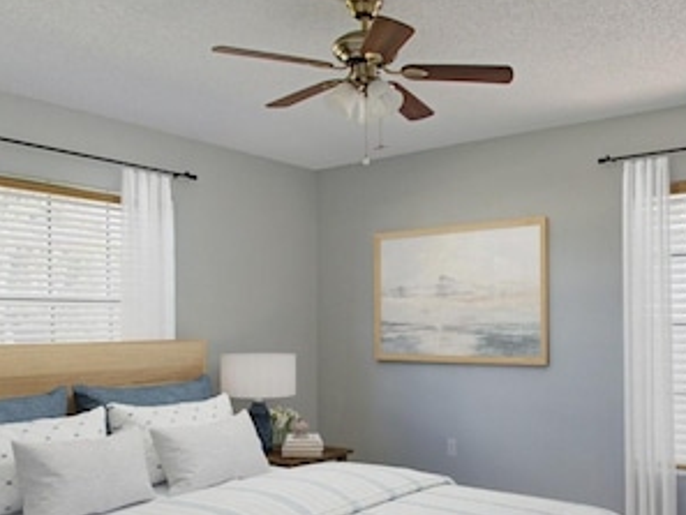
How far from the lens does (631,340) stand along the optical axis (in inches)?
157

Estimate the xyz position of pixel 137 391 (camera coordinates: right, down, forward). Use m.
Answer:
(-1.10, 0.75, 4.11)

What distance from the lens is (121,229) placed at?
4602mm

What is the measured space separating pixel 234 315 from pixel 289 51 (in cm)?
229

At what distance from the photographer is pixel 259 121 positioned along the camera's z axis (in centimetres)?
454

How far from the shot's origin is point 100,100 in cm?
427

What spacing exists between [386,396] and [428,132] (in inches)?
76.6

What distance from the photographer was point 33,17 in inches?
125

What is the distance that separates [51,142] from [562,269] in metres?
3.07

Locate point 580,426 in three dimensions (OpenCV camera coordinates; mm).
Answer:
(1501, 1065, 4269)

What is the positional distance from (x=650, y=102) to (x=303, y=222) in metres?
2.82

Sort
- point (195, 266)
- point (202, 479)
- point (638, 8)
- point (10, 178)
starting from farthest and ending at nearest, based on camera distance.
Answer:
1. point (195, 266)
2. point (10, 178)
3. point (202, 479)
4. point (638, 8)

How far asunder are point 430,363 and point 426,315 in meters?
0.35

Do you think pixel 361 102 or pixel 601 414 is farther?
pixel 601 414

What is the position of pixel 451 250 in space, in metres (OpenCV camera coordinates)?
(0.78, -0.04, 5.01)

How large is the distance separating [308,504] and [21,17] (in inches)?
88.7

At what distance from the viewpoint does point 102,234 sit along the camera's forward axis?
14.9 feet

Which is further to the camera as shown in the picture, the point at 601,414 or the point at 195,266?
the point at 195,266

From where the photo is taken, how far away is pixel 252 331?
208 inches

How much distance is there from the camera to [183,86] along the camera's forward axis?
12.9 feet

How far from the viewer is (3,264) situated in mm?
4133

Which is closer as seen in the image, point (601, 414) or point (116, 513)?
point (116, 513)

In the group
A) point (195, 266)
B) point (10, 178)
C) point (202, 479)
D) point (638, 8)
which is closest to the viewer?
point (638, 8)
